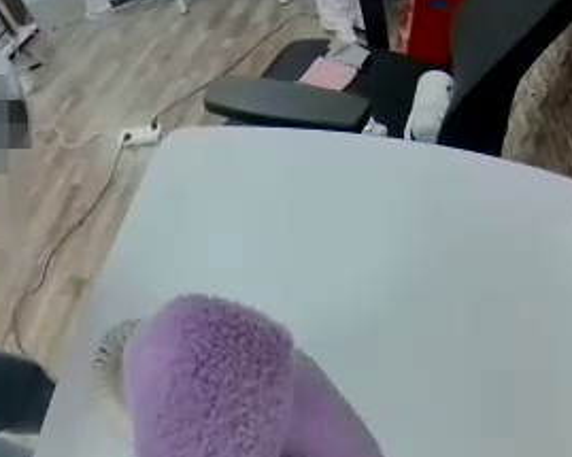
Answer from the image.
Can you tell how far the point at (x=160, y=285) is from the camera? Roughly 0.182 metres.
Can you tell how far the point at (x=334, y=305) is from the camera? Roughly 0.173 metres.
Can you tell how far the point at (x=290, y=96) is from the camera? Roughly 0.475 metres.
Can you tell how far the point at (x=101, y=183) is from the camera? Roughly 1.377 metres.
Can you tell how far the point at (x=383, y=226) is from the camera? Roughly 0.200 metres.
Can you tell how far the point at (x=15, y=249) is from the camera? Roughly 1.213 metres.
